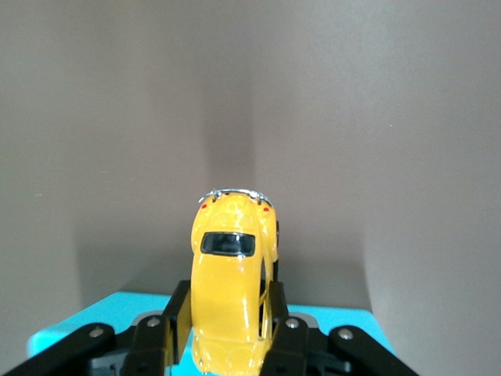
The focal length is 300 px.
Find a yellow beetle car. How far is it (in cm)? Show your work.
Position in the image: (236, 225)
Opposite edges: (191, 282), (268, 282)
Apparent size = 268 − 191 = 77 px
True size ≈ 3.9 cm
Depth = focal length × true size / apparent size = 300 × 3.9 / 77 = 15.2 cm
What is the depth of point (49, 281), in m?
0.376
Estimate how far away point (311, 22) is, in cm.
28.7
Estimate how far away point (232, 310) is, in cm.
14.5
